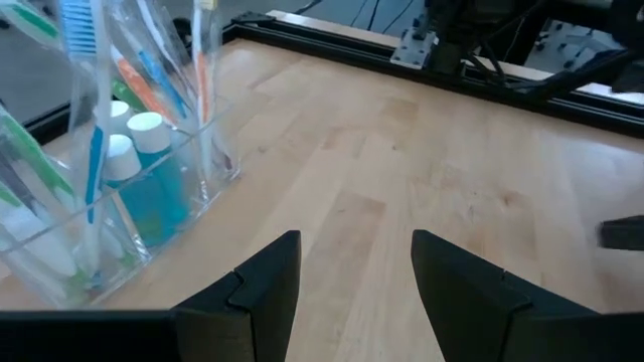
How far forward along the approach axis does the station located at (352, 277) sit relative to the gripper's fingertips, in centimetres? The axial distance from the jaws to the station located at (352, 277) is 11.8cm.
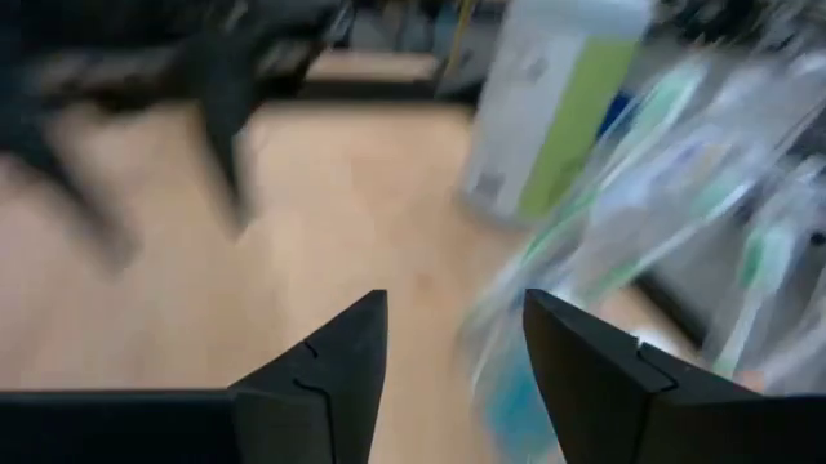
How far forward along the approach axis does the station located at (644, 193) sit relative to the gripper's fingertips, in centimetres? The axial distance from the jaws to the station located at (644, 193) is 11.4cm.
